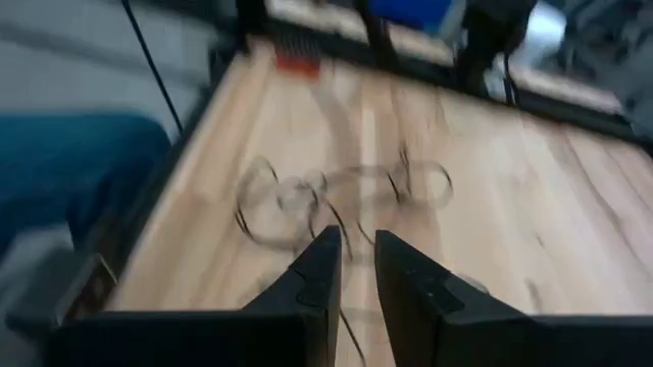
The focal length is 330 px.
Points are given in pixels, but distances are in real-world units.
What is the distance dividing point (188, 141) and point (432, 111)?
0.344 meters

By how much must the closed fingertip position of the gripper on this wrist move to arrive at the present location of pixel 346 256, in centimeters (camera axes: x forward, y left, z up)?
(19.2, -0.6, -4.6)

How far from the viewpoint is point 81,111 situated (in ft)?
1.503

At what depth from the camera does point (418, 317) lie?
0.225 ft

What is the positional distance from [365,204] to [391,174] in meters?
0.061

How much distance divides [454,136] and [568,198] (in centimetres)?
17.2

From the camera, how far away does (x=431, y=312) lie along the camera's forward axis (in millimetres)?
63

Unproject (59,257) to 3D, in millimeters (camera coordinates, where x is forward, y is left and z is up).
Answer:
(191, 157, -42)

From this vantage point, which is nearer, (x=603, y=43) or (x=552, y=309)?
(x=552, y=309)

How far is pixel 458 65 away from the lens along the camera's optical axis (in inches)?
21.01

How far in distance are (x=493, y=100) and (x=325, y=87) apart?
0.289 metres

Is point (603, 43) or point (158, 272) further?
point (603, 43)

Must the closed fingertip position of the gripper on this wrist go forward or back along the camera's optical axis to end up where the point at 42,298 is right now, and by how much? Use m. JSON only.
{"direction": "forward", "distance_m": 0.067}

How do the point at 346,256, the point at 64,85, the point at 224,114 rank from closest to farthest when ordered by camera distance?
the point at 346,256
the point at 224,114
the point at 64,85

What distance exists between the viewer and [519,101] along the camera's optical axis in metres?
0.550

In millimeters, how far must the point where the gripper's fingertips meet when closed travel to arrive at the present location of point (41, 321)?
180

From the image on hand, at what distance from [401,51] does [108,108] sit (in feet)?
1.524

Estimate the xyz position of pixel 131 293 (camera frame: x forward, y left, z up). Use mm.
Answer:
(237, 143, -78)

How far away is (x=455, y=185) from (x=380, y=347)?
22.4 centimetres

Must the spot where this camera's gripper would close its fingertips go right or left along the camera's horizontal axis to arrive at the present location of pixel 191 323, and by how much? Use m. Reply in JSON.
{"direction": "left", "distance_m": 0.025}

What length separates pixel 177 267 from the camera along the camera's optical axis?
257 mm

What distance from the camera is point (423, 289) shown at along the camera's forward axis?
6.7 cm

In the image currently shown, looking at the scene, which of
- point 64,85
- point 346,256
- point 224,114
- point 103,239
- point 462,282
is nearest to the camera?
point 462,282

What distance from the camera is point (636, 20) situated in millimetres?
2925

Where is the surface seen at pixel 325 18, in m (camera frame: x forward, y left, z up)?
(0.600, 0.004, 0.304)

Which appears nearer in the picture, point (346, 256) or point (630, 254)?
point (346, 256)

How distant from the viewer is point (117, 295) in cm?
23.4
